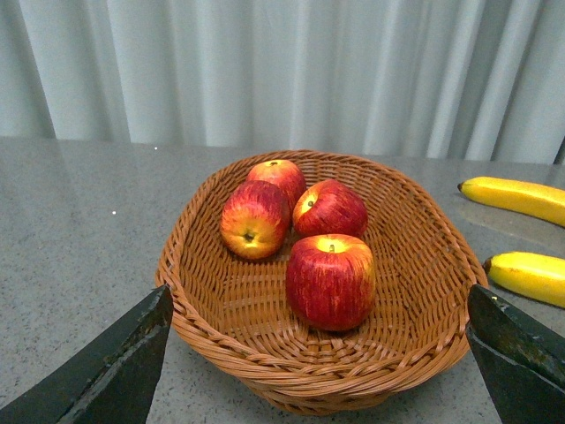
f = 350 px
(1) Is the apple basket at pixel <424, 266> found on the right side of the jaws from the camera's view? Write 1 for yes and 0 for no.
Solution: 1
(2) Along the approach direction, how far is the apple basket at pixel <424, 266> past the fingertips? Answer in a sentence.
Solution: The forward distance from the fingertips along the approach axis to the apple basket at pixel <424, 266> is 16.4 centimeters.
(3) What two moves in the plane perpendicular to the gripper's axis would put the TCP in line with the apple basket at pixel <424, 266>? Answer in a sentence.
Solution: The sideways and vertical offset from the gripper's axis to the apple basket at pixel <424, 266> is 11.4 centimeters right and 11.9 centimeters down.
